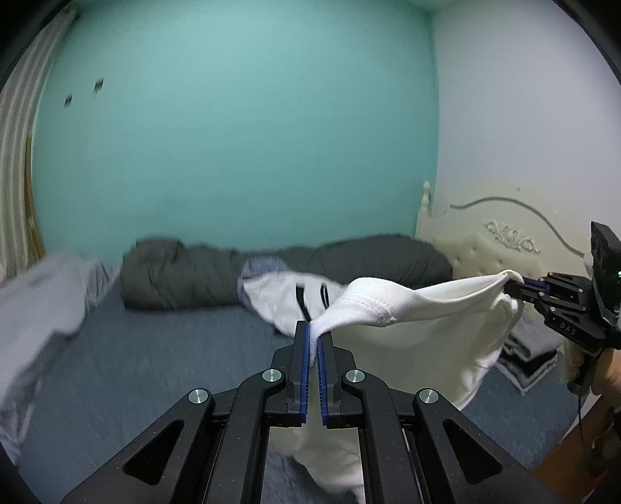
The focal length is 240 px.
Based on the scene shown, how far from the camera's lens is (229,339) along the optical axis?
0.764 meters

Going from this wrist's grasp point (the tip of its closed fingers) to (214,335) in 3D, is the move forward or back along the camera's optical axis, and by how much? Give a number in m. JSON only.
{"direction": "forward", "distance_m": 0.642}

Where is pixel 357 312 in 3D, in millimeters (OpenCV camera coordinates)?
(26, 26, 131)

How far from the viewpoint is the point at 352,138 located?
121.5 centimetres

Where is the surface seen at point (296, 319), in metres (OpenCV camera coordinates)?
(-0.053, 0.189, 0.839)

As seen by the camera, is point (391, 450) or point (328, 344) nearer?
point (391, 450)

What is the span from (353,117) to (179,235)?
3.829 feet

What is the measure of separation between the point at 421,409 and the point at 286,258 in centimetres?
108.8

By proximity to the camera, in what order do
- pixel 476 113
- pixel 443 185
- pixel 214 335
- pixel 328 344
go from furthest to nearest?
pixel 443 185 → pixel 476 113 → pixel 214 335 → pixel 328 344

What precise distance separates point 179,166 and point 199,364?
0.954 meters

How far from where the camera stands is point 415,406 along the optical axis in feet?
0.204

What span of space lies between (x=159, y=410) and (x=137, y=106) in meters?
1.377

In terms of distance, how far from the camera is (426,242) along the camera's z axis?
1427 mm

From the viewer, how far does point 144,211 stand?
101.9 cm

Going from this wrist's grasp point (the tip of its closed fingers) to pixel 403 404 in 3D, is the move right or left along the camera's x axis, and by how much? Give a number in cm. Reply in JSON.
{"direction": "right", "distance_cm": 3.1}

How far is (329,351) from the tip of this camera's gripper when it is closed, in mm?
37

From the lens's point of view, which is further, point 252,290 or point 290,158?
point 290,158

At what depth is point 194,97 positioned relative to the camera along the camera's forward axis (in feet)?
2.928

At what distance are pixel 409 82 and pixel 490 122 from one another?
60.7cm

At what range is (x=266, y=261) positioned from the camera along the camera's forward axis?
1046 millimetres

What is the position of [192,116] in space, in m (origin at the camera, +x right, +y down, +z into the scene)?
(-0.608, -0.765, 0.934)

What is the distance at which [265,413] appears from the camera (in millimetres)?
64

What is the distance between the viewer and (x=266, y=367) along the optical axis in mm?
671

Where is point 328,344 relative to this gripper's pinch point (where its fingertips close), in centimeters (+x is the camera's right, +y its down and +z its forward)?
(0.8, -0.1, -3.0)

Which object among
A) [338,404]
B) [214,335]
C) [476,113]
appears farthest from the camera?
[476,113]

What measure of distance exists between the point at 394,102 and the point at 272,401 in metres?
1.618

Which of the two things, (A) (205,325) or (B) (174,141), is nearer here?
(A) (205,325)
